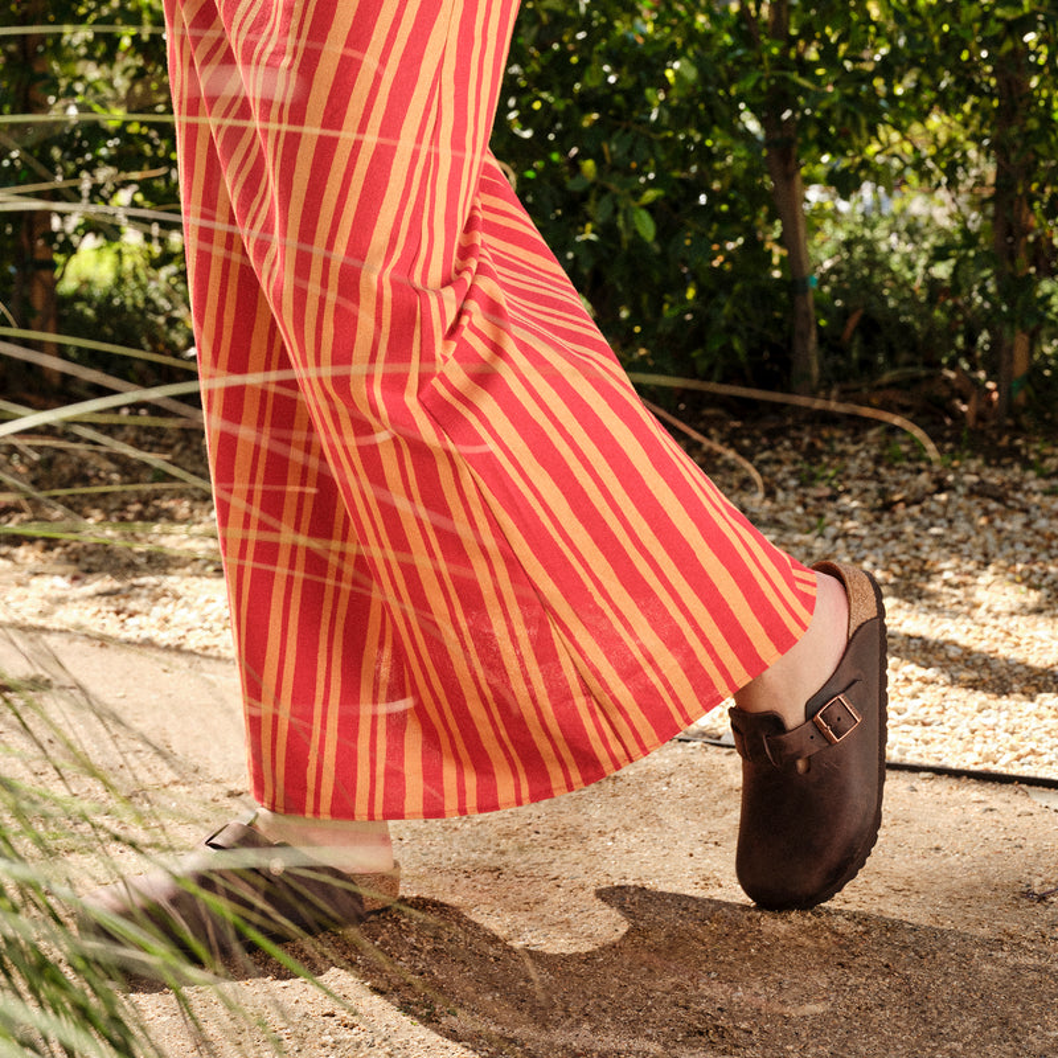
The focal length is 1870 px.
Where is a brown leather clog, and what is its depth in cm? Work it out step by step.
Position in the image: (816, 771)
Endpoints: (776, 909), (872, 578)
Size in pixels = √((872 − 776)² + (909 − 578)²) = 345 px
True size ≈ 27.4 cm
Distance from the camera = focal length × true size / size in pixels = 1870 × 27.4 / 345 = 148.5 cm
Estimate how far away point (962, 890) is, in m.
1.548
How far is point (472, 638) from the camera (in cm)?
142.0
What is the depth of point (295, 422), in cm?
149.9
